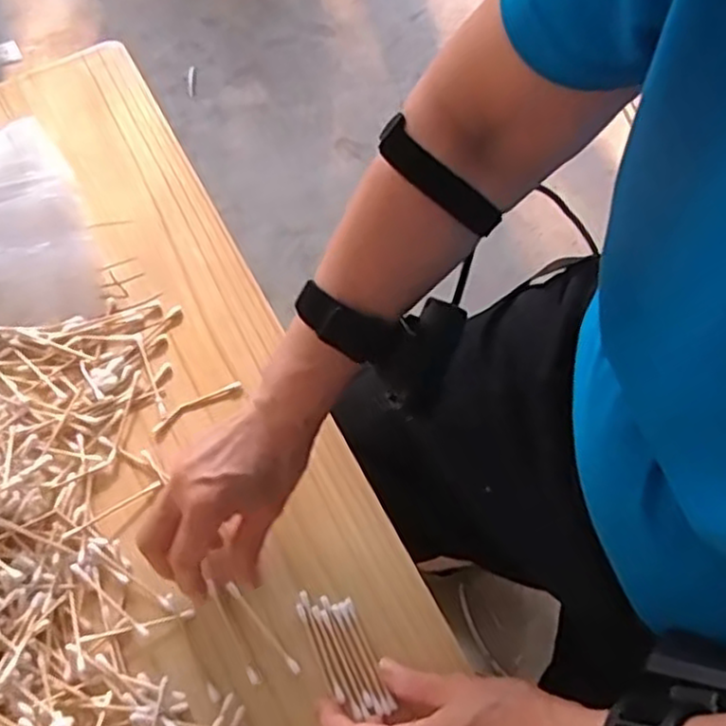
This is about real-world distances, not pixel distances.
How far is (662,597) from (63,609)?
36.2cm

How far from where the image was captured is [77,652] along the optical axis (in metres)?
0.444

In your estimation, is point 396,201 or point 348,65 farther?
point 348,65

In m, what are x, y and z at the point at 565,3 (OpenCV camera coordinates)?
(0.077, -0.137, 0.276)

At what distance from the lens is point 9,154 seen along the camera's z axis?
1.918 feet

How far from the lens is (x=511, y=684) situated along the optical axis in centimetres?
39.6

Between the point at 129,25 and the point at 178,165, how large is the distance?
900 millimetres

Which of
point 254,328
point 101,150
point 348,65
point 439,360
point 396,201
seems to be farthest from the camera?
point 348,65

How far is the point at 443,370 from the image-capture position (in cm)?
43.1

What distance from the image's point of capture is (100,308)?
558mm

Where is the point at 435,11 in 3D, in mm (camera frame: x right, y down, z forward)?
(138, -667, 1377)

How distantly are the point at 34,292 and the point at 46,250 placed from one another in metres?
0.035

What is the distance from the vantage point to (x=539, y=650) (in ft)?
2.927

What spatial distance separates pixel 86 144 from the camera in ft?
2.045

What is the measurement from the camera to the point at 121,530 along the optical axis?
0.487m

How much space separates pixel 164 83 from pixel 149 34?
12.6 cm

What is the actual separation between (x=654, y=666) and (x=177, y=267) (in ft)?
1.412

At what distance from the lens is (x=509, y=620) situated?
3.061 ft

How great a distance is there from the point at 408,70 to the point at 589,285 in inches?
36.62

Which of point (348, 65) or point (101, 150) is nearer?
point (101, 150)

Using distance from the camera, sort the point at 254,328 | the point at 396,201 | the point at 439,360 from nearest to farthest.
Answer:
the point at 396,201 < the point at 439,360 < the point at 254,328

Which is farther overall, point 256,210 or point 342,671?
point 256,210

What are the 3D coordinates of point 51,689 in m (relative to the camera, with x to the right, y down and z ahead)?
(-0.188, 0.197, 0.437)
